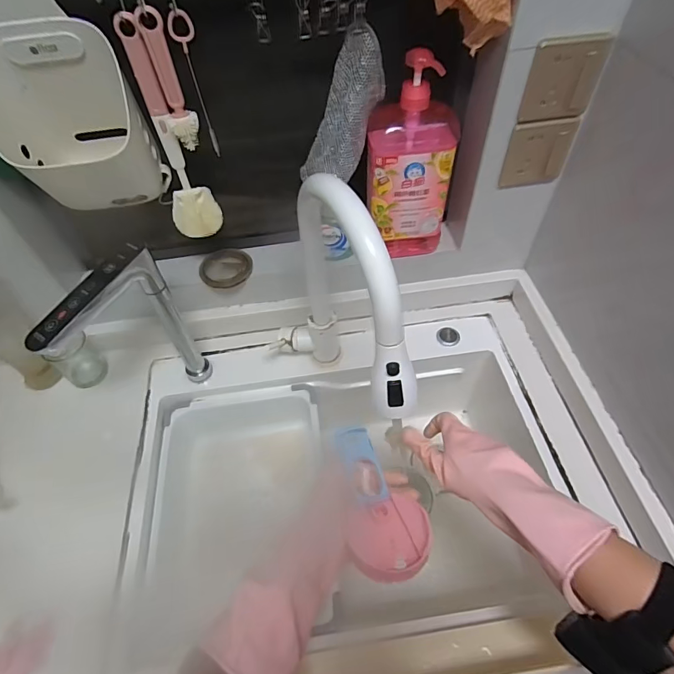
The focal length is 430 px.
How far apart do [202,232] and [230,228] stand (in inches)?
3.88

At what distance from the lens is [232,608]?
1.140 feet

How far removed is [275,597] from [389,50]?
65.2 cm

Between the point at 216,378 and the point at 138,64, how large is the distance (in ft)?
1.503

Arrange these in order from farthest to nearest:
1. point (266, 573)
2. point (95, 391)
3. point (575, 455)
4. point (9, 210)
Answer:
point (95, 391)
point (575, 455)
point (9, 210)
point (266, 573)

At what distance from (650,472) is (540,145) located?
1.564ft

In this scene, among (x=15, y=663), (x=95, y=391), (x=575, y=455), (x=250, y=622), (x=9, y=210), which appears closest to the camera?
(x=250, y=622)

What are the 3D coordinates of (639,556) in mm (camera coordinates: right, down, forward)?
(240, 174, 338)

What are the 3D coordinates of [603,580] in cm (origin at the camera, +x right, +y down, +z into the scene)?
(21.5, 19.6, 34.3)

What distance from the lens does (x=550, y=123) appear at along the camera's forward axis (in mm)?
537

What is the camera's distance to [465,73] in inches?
21.61

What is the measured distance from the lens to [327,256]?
1.766 feet

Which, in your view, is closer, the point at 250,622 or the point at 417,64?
the point at 250,622

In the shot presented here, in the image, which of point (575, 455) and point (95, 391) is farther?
point (95, 391)

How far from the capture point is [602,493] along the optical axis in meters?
0.588

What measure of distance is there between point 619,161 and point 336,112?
0.439 metres

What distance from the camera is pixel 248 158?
2.195 feet

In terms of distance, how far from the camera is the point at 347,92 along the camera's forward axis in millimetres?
518

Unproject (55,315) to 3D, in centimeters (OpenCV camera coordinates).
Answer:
(-31.1, -2.4, 47.0)

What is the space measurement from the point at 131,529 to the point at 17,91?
1.808 ft

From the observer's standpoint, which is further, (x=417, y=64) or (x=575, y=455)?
(x=575, y=455)

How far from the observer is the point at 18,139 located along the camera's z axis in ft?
1.626

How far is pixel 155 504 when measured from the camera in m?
0.619
